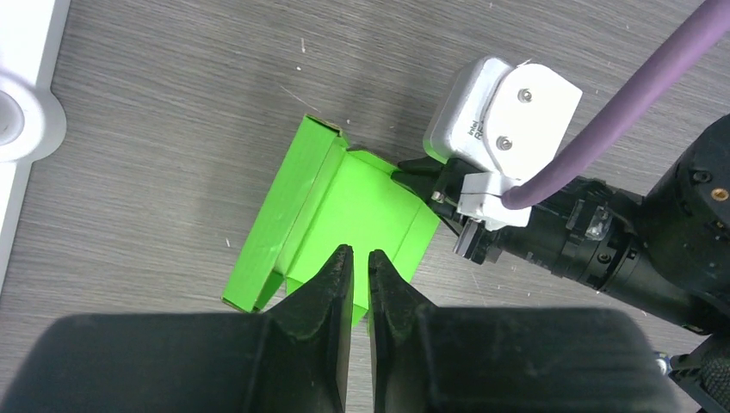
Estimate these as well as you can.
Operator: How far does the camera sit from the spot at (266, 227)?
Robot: Somewhere near 8.9 inches.
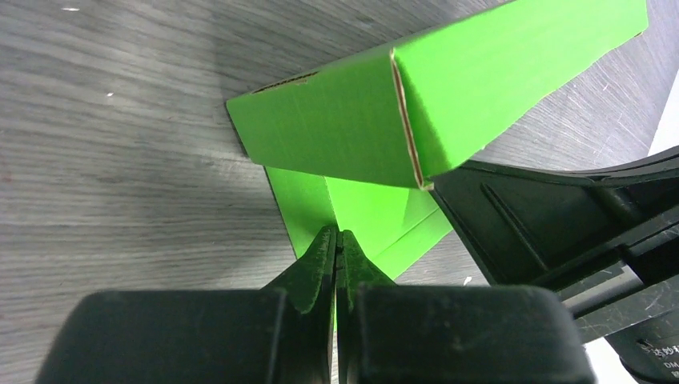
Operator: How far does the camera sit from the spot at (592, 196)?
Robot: Somewhere near 5.7 inches.
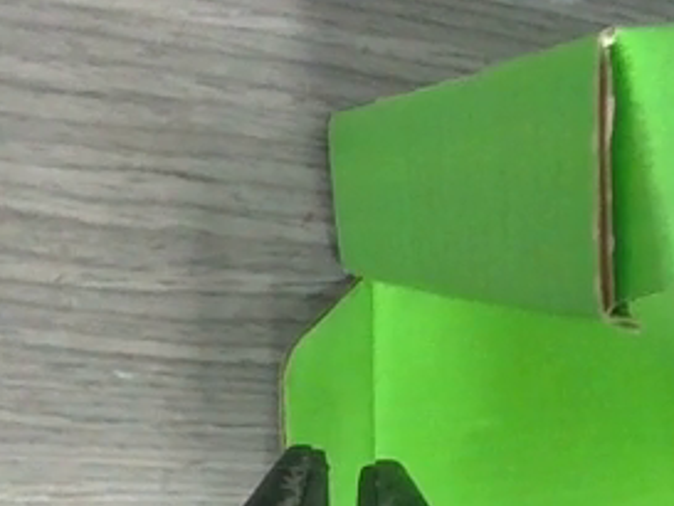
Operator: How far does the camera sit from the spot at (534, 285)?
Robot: Somewhere near 4.3 inches.
